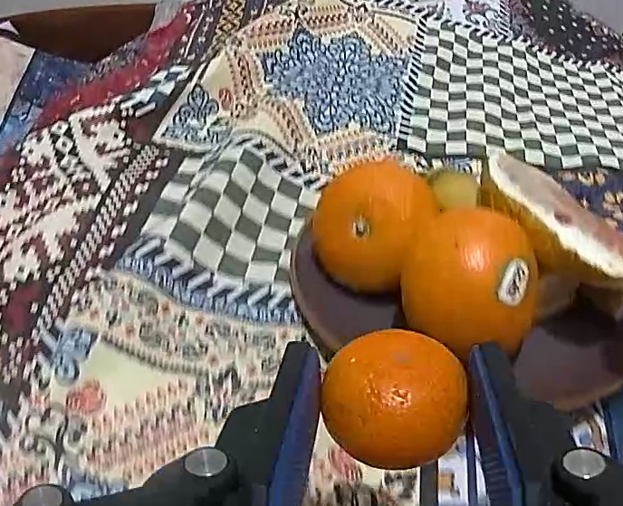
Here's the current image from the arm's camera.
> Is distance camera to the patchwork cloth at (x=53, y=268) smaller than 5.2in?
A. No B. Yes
A. No
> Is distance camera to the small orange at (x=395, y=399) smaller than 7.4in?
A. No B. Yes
B. Yes
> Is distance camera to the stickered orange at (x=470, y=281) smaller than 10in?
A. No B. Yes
B. Yes
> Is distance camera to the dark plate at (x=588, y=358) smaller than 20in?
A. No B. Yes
B. Yes
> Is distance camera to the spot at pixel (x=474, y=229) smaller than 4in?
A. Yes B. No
B. No
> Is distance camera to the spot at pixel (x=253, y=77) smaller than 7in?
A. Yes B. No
B. No
